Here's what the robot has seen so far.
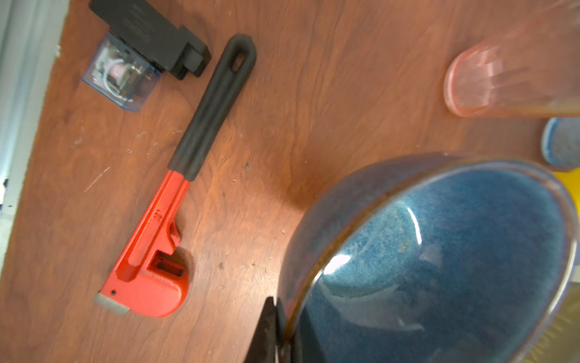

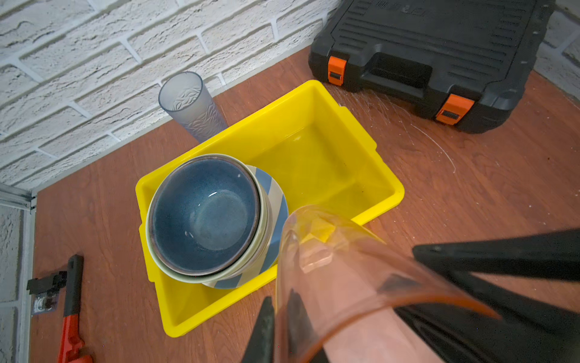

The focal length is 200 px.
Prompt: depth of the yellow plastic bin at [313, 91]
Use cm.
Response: 37.1 centimetres

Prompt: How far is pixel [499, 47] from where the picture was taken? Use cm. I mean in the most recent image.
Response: 34.1 centimetres

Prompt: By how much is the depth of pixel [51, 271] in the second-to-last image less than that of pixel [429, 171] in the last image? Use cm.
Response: 20.8 centimetres

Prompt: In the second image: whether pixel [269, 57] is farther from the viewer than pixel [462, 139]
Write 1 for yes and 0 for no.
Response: 1

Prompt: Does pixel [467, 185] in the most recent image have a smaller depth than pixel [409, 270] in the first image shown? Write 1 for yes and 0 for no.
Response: 0

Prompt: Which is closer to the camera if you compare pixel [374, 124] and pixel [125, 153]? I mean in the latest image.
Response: pixel [374, 124]

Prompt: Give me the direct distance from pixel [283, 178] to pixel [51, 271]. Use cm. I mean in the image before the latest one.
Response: 20.5 centimetres

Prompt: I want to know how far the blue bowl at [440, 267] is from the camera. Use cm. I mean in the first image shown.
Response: 13.1 centimetres

